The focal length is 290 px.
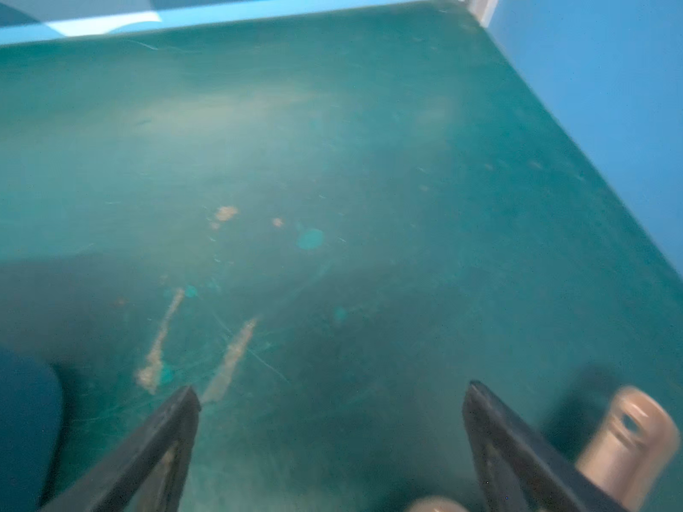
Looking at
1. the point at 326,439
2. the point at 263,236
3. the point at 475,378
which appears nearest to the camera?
the point at 326,439

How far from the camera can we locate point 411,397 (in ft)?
0.553

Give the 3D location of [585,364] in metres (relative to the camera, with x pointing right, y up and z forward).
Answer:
(0.145, -0.060, 0.186)

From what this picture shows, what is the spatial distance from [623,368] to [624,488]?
2.52 inches

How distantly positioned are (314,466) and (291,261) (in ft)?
0.369

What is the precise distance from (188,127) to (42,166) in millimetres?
125

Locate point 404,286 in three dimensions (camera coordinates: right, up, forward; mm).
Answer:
(42, -19, 199)

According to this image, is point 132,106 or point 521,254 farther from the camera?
point 132,106

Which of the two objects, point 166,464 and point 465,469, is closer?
point 166,464

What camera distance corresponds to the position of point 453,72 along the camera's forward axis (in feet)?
1.046

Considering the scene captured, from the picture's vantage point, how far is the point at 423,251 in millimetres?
213

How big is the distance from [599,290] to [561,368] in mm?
64

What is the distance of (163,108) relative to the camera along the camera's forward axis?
0.266 m

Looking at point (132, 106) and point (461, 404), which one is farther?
point (132, 106)

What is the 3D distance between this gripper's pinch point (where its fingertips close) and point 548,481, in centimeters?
5.5

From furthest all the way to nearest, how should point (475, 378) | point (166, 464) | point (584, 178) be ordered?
point (584, 178) → point (475, 378) → point (166, 464)

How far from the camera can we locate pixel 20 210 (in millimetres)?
204

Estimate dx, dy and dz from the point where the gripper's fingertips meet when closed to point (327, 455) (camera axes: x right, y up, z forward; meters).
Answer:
(-0.005, -0.048, 0.056)

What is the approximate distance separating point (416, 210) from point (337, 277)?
0.084m

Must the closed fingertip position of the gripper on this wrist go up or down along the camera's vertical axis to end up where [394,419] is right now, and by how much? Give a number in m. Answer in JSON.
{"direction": "down", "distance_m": 0.035}

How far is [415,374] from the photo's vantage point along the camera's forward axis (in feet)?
0.571

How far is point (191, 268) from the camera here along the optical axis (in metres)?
0.193

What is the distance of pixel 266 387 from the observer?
164 mm

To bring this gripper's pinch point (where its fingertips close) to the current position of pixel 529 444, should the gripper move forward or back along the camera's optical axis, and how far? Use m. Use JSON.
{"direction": "back", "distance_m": 0.022}

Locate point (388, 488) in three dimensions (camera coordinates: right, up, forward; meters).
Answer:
(0.023, -0.108, 0.148)

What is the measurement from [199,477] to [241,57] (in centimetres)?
36.1

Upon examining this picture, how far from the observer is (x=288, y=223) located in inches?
8.49
